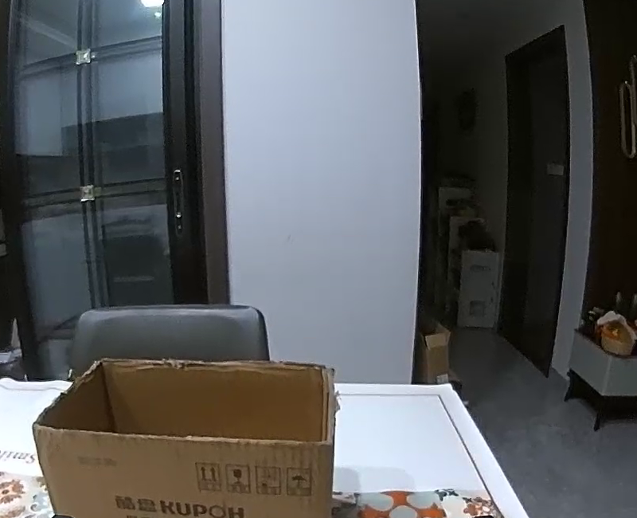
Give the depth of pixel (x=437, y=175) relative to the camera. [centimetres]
414.5 cm.
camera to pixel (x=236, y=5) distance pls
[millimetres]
1376 mm.
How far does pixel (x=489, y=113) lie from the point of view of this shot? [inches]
141.6 in.
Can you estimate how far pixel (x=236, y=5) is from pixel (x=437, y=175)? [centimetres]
303.8 cm.
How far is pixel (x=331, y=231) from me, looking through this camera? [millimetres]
1493 mm.
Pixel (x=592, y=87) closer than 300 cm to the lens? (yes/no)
Yes.
